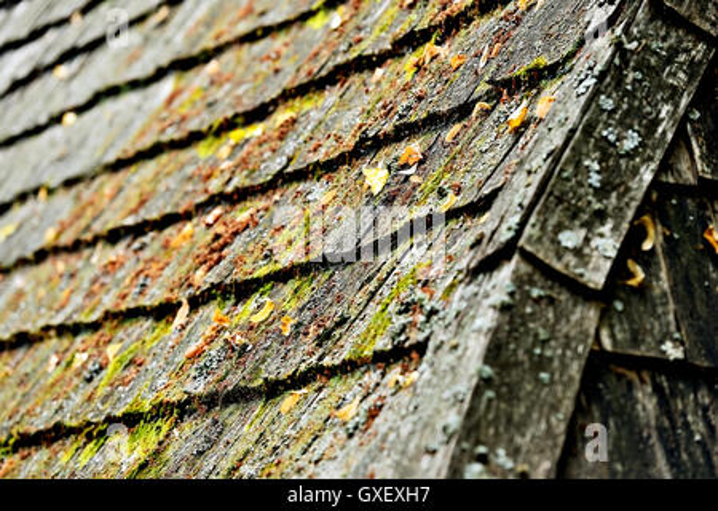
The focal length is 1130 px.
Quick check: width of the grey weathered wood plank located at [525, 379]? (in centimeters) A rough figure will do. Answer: Approximately 10 centimeters.
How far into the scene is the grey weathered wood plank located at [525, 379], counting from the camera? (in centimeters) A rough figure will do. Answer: The camera is 107 centimeters from the grey weathered wood plank located at [525, 379].
